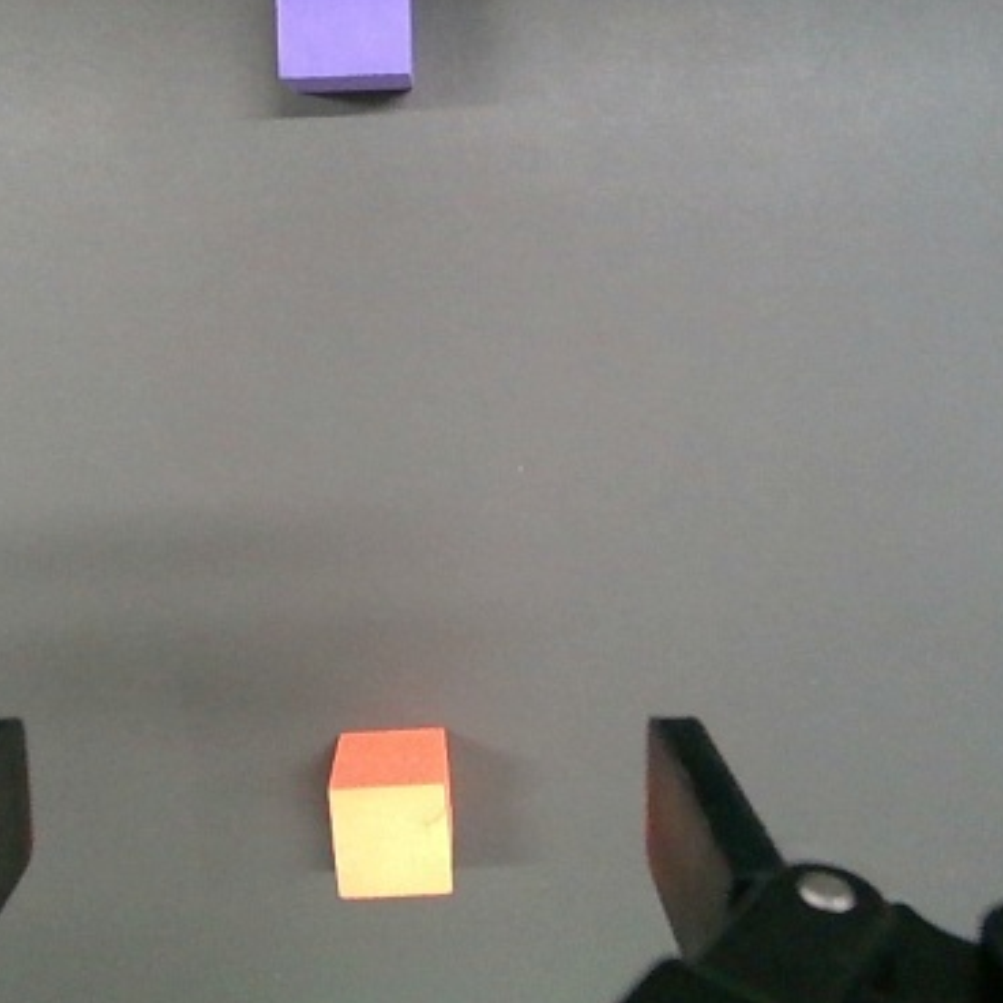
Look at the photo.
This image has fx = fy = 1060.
Query: Wider than 0.1 m? I mean the orange block @ (396, 813). Yes or no?
Result: No.
Query: Find the real distance, not the image one, between the purple block @ (344, 12) and the orange block @ (396, 813). In m, please.
Result: 0.403 m.
